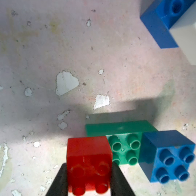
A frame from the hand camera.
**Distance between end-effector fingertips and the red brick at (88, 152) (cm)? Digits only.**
2.0

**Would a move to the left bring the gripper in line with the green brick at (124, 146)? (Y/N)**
N.

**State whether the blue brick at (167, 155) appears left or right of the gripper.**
right

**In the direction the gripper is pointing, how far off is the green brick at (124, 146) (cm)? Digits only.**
1.2

